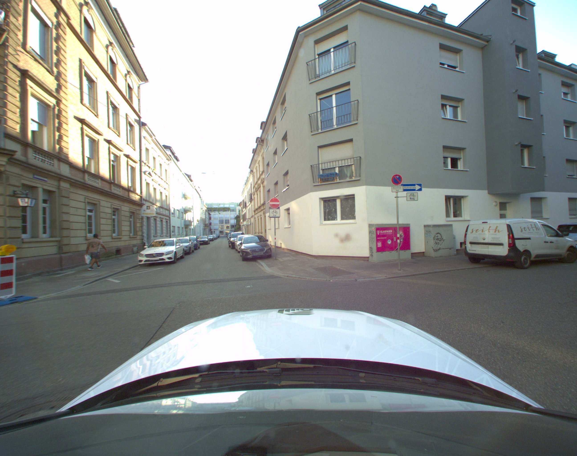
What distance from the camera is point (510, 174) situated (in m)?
11.4

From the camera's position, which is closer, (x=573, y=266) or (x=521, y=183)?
(x=573, y=266)

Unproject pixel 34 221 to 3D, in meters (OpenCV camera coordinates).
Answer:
(-10.91, -0.23, 9.12)

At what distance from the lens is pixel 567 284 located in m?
5.20

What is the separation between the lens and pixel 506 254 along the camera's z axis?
25.1 feet

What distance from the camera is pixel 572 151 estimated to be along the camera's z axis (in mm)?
15026

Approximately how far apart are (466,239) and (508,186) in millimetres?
5681

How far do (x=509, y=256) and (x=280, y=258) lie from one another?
9.62 meters

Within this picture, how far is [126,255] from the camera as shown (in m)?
16.8

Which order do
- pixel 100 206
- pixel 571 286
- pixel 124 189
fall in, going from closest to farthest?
1. pixel 571 286
2. pixel 100 206
3. pixel 124 189

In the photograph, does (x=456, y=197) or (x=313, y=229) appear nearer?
(x=313, y=229)

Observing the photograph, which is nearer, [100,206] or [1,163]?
[1,163]

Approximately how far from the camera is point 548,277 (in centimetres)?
615

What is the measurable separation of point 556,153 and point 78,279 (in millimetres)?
27623

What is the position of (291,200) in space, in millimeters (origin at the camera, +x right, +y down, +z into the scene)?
(-95, -1757, 14500)

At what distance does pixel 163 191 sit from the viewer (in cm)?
2784

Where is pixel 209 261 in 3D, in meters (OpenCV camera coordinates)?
(-5.01, 2.04, 13.05)

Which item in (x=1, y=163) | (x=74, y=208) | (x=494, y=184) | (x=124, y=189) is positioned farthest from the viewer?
(x=124, y=189)

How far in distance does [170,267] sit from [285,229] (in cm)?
785

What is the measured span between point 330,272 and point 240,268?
434cm

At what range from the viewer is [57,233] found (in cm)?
1014

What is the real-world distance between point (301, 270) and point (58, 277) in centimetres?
997

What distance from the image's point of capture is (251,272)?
904 cm
